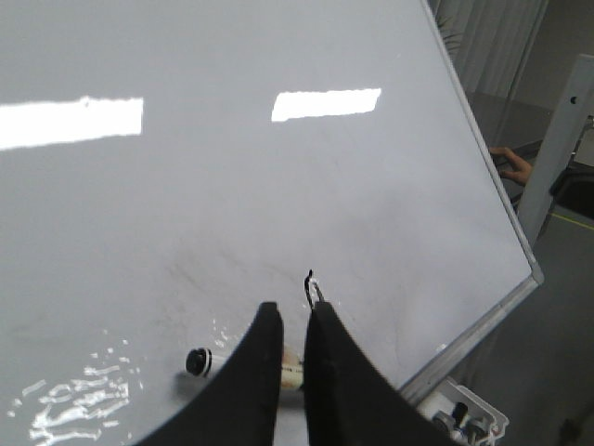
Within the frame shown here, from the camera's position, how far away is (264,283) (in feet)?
1.149

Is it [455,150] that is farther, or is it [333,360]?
[455,150]

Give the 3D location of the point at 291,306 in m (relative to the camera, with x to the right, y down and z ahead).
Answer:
(-0.004, 0.080, 0.360)

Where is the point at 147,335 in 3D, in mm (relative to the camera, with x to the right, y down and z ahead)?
(-94, 82, 289)

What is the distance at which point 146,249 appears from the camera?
304 mm

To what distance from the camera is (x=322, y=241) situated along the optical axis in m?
0.398

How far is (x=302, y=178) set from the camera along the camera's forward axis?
405 millimetres

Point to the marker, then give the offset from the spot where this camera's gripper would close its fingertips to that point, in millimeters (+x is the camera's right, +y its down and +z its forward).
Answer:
[198, 361], offset (-61, 64, 168)

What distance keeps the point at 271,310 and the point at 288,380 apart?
0.244m

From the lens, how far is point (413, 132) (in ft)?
1.745

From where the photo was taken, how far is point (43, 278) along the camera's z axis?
10.39 inches

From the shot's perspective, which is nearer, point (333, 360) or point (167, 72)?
point (333, 360)

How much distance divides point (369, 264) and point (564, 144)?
1.067ft

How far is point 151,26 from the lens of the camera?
1.149 feet

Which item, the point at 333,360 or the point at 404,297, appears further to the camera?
the point at 404,297

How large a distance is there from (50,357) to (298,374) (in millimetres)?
163

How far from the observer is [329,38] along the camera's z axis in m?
0.481

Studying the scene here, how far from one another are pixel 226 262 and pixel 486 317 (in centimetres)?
33.6
